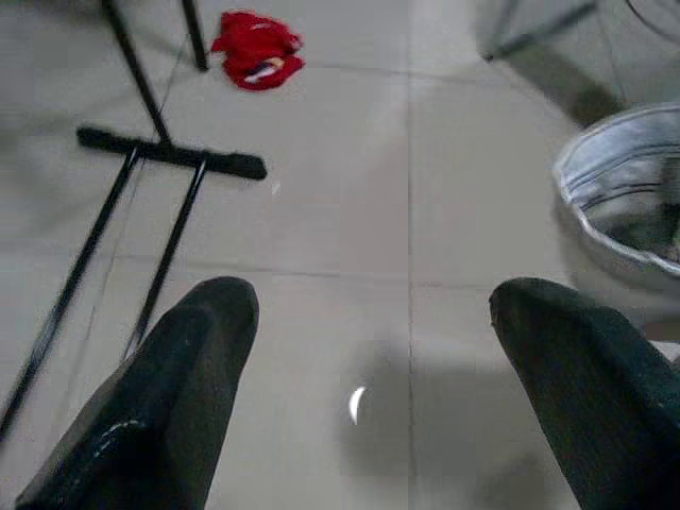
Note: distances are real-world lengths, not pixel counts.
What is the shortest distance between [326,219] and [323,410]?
367mm

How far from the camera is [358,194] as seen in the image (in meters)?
0.901

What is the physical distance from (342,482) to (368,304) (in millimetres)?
304

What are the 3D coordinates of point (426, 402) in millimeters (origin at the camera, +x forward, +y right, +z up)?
(747, 148, -254)

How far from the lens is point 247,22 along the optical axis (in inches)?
40.06

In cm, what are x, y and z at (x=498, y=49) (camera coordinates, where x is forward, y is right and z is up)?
(109.1, 40.3, 53.1)

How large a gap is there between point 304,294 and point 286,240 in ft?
0.384

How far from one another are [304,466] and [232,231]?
1.469 feet

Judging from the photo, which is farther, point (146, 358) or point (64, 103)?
point (64, 103)

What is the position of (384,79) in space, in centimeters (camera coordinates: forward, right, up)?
(103.2, 10.2, 42.8)

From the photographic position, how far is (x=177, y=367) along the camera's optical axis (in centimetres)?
6.4

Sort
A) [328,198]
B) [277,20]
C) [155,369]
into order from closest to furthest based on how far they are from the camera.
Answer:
[155,369], [328,198], [277,20]

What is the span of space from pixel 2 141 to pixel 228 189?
1.576ft

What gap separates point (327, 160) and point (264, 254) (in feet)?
0.829

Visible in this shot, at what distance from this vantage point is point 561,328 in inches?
2.98

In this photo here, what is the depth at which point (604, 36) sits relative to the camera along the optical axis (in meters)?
1.149

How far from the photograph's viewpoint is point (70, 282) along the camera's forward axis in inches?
30.50

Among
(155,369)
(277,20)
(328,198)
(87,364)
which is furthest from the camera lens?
(277,20)

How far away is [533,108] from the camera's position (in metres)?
1.022

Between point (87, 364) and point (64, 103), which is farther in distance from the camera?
point (64, 103)

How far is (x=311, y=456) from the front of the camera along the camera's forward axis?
697 millimetres

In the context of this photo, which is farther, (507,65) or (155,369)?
(507,65)

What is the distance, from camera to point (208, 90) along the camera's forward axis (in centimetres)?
98.1
